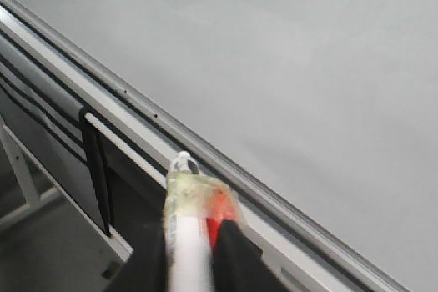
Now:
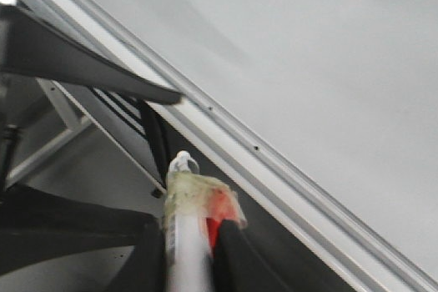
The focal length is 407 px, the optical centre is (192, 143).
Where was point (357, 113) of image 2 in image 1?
[201, 45]
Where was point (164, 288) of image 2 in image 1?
on the gripper
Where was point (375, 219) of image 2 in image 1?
[234, 149]
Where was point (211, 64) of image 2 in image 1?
[120, 46]
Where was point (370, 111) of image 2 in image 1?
[206, 40]
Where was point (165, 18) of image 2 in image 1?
[90, 17]
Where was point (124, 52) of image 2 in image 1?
[68, 69]
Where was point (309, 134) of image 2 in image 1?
[183, 83]
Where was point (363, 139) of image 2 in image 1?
[209, 68]
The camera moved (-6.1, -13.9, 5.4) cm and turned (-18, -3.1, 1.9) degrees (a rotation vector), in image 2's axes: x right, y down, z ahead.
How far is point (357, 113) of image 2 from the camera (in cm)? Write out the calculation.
In image 1: (201, 45)
Lens distortion: small
With the camera's turn undone = (201, 45) rotated by (18, 3.1, -1.9) degrees = (220, -108)
Disparity in y = -108 - 113 = -221 px
Pixels from centre = -108 - 143 = -251 px
Depth = (focal length · move down - pixels from centre · move ahead) / disparity = (407 · (-13.9) - (-251) · 5.4) / (-221) = (-5657.3 - (-1355.4)) / (-221) = -4301.9 / (-221) = 19.5 cm
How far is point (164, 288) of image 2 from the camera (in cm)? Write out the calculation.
In image 1: it moves with the camera, so can't triangulate
Depth ≈ 8.8 cm
